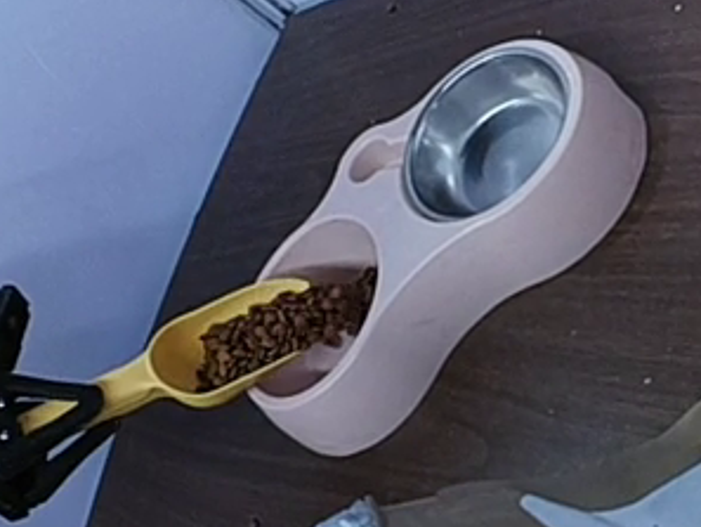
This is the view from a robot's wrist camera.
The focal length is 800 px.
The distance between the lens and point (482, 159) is 19.7 inches.
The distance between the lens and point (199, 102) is 34.4 inches.
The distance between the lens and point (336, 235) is 20.9 inches.
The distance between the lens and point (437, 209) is 18.6 inches.
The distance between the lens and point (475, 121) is 19.9 inches.
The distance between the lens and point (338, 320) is 19.7 inches.
